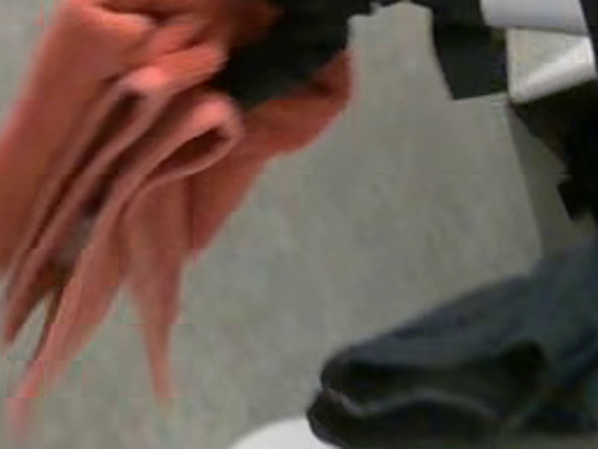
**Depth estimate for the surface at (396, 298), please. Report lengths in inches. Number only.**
50.3

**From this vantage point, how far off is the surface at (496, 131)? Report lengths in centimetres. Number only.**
168.3

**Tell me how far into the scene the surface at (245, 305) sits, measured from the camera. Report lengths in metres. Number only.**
1.027

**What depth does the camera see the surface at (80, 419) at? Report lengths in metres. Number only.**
0.815

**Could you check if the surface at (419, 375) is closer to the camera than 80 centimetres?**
Yes.

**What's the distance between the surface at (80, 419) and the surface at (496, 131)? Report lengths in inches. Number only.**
42.6

